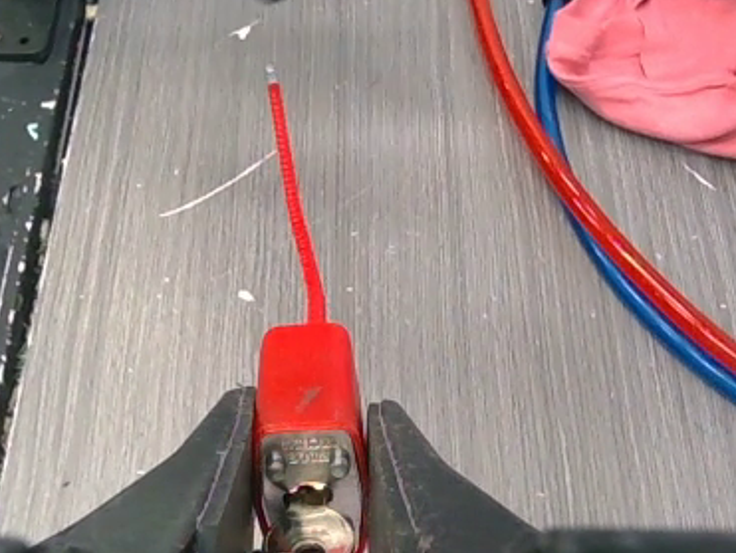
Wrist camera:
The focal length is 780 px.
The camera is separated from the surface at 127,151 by 0.465 meters.
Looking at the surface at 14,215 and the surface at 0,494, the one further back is the surface at 14,215.
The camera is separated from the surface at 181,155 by 0.465 meters.
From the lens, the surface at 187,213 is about 0.446 meters away.
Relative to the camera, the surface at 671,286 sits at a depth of 0.408 meters.
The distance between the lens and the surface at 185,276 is 0.428 meters.
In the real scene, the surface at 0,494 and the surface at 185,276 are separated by 0.147 meters, point to point.
